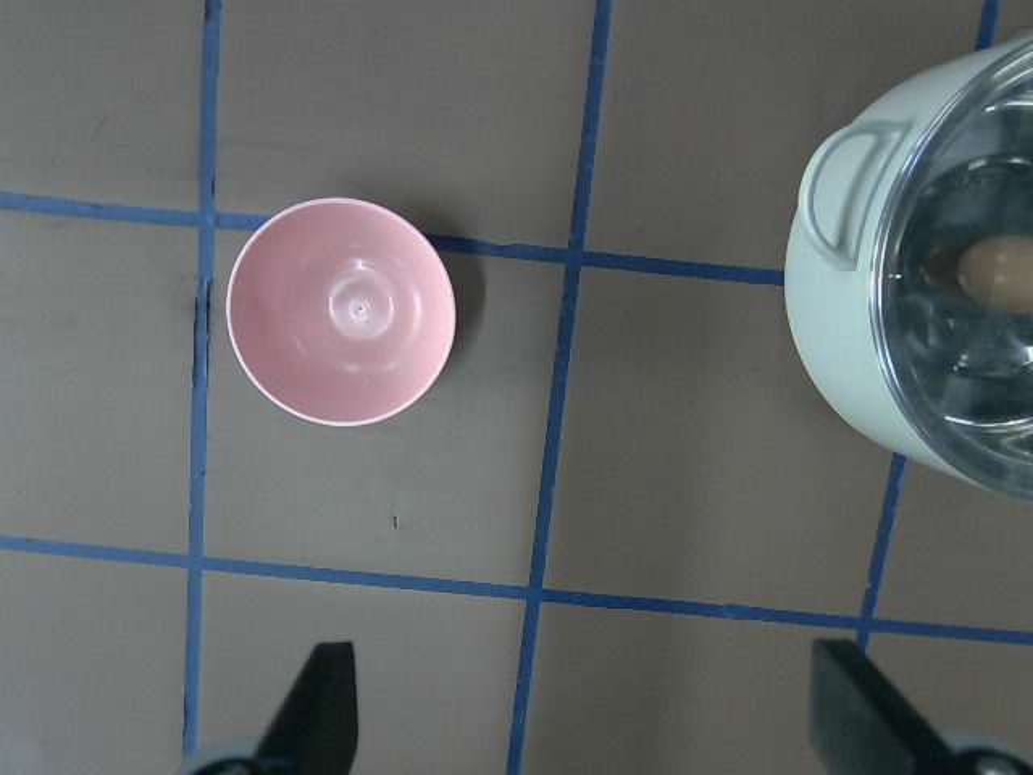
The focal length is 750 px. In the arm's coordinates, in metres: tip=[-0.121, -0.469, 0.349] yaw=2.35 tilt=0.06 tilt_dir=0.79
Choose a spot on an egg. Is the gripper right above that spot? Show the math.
Egg: at (995, 267)
Where the gripper would land: (539, 389)
Gap right in the image ≈ 0.260 m
Gap up in the image ≈ 0.078 m
Image right, in the arm's axes = (cos(yaw), sin(yaw)) = (cos(2.35), sin(2.35)) = (-0.703, 0.711)
Image up, in the arm's axes = (-sin(yaw), cos(yaw)) = (-0.711, -0.703)
Move = gap right × image right + gap up × image up = 0.260 × (-0.703, 0.711) + 0.078 × (-0.711, -0.703) = (-0.238, 0.130) m
New position = tip + move = (-0.121, -0.469) + (-0.238, 0.130) = (-0.359, -0.339) m
Distance to move = √((-0.238)² + 0.130²) = 0.271 m
Lined up (within 0.02 m)? 0.271 ≥ 0.02, so no
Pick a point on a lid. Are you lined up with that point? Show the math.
Lid: at (953, 294)
Where the gripper would land: (539, 389)
Gap right in the image ≈ 0.246 m
Gap up in the image ≈ 0.062 m
Image right, in the arm's axes = (cos(yaw), sin(yaw)) = (cos(2.35), sin(2.35)) = (-0.703, 0.711)
Image up, in the arm's axes = (-sin(yaw), cos(yaw)) = (-0.711, -0.703)
Move = gap right × image right + gap up × image up = 0.246 × (-0.703, 0.711) + 0.062 × (-0.711, -0.703) = (-0.217, 0.131) m
New position = tip + move = (-0.121, -0.469) + (-0.217, 0.131) = (-0.338, -0.338) m
Distance to move = √((-0.217)² + 0.131²) = 0.253 m
Lined up (within 0.02 m)? 0.253 ≥ 0.02, so no
